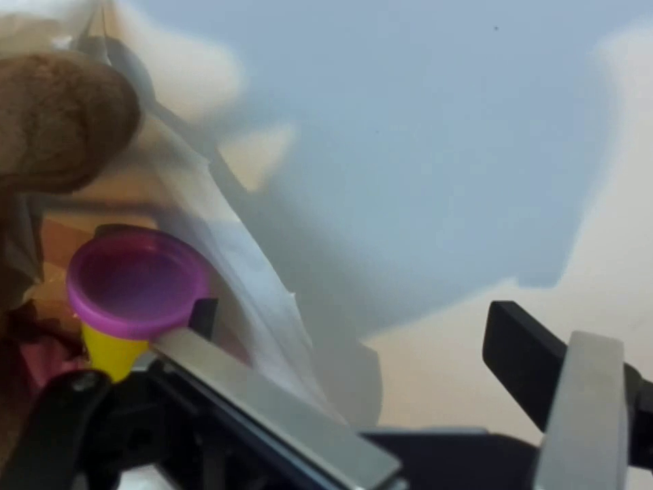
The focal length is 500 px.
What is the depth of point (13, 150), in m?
0.12
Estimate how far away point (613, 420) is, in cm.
8.8
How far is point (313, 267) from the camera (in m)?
0.21
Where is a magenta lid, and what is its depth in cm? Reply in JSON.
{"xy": [138, 276], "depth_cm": 18.3}
